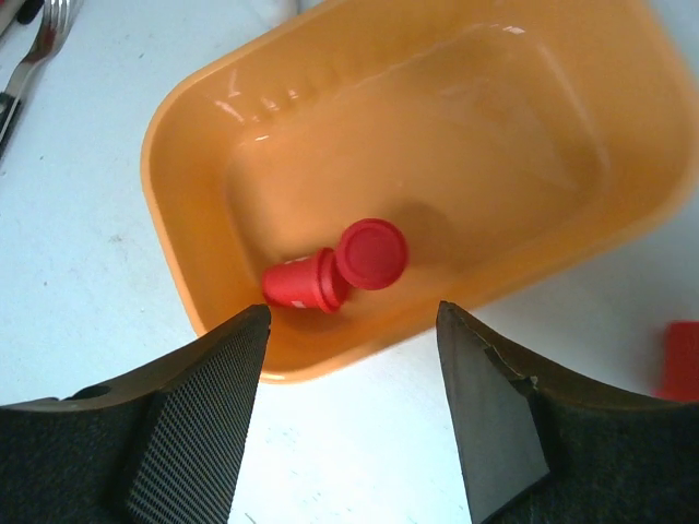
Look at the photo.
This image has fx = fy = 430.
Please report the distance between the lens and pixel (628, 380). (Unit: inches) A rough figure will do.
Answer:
9 inches
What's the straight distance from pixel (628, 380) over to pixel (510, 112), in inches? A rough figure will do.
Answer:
6 inches
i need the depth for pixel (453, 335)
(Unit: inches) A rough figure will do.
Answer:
5 inches
